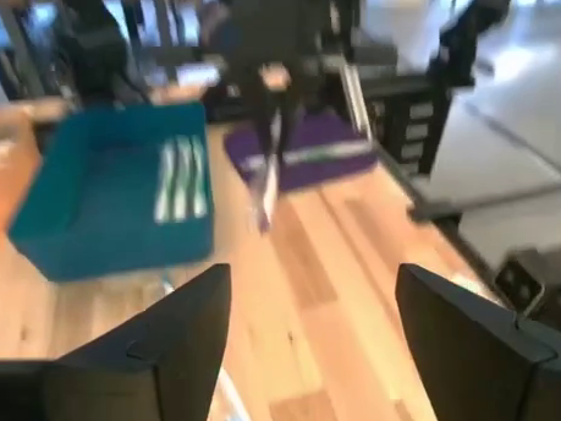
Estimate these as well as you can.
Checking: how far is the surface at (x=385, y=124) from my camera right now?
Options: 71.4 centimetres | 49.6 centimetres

71.4 centimetres

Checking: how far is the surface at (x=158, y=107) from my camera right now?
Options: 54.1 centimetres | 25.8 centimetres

54.1 centimetres

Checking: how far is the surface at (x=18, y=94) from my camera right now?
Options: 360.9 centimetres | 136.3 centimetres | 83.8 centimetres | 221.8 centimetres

221.8 centimetres

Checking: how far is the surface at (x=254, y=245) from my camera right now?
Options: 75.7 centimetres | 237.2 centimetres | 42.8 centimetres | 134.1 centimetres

42.8 centimetres

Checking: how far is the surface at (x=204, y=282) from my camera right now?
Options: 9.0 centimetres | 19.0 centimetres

9.0 centimetres

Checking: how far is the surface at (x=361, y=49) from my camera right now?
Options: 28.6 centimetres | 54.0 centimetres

28.6 centimetres

